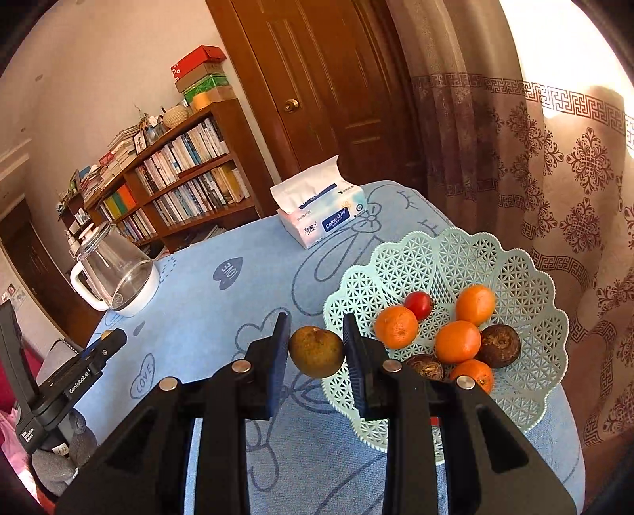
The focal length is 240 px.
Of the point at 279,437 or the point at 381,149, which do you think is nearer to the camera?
the point at 279,437

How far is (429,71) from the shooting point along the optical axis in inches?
21.54

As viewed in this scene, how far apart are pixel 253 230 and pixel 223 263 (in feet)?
0.308

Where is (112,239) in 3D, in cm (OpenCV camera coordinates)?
(-40.9, -4.1, 36.8)

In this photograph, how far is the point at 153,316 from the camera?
1.228ft

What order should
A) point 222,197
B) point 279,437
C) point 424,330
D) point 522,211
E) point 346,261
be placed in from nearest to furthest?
point 279,437
point 424,330
point 346,261
point 522,211
point 222,197

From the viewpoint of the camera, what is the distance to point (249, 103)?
103.0 centimetres

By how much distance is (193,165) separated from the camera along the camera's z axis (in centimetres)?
111.4

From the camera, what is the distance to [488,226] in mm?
741

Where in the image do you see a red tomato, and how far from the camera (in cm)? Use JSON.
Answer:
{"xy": [419, 304], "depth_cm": 21.0}

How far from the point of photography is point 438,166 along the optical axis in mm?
808

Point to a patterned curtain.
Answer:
[555, 166]

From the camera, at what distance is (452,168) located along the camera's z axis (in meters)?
0.718

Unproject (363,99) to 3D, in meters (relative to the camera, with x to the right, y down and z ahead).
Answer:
(0.229, -0.752, 0.953)

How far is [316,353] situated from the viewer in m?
0.105

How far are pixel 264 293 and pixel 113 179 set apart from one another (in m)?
1.588

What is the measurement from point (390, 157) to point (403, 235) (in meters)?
0.958

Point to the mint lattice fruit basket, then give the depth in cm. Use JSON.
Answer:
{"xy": [511, 273], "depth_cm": 17.9}

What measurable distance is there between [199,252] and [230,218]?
0.918 m

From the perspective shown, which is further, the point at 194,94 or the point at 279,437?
the point at 194,94
